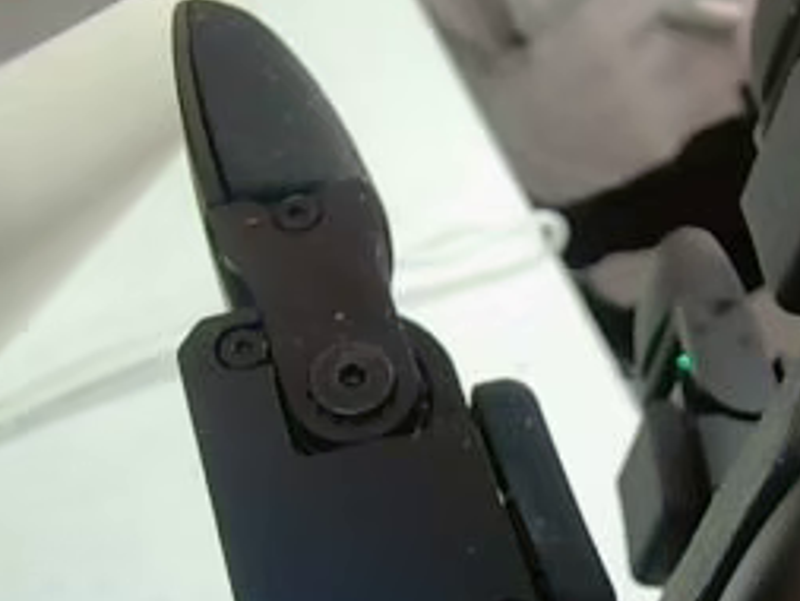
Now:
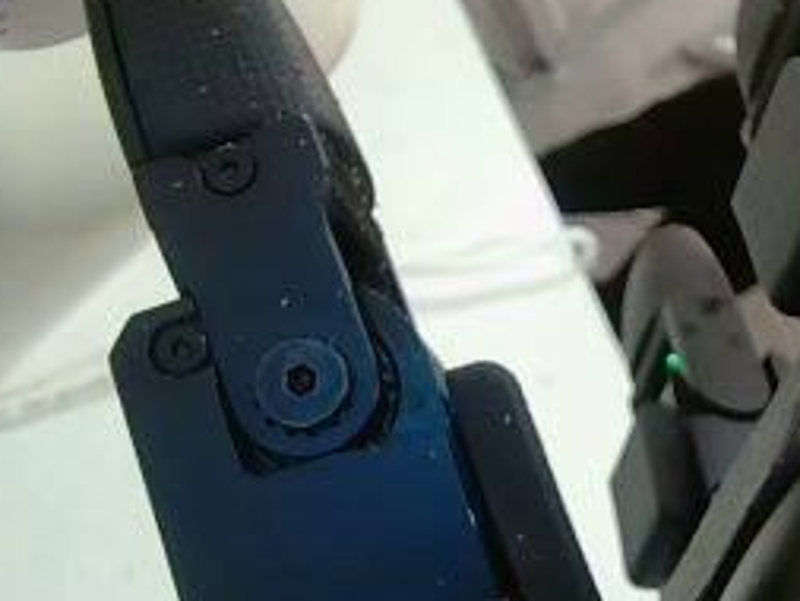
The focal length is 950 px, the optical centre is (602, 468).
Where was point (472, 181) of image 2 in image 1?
[433, 172]
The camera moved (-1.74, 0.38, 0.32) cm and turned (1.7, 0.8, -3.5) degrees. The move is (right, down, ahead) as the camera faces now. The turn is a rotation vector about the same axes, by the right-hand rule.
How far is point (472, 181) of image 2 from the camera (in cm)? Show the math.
In image 1: (433, 172)
Lens distortion: small
Corrected for the turn = (433, 172) rotated by (-1.7, -0.8, 3.5) degrees = (438, 192)
Shift in x = 438 − 472 = -34 px
Pixels from centre = 438 − 602 = -164 px
Depth = (focal length × move right − pixels from centre × move ahead) ÷ shift = (950 × (-1.74) − (-164) × 0.32) ÷ (-34) = (-1653 − (-52.48)) ÷ (-34) = -1600.52 ÷ (-34) = 47.1 cm
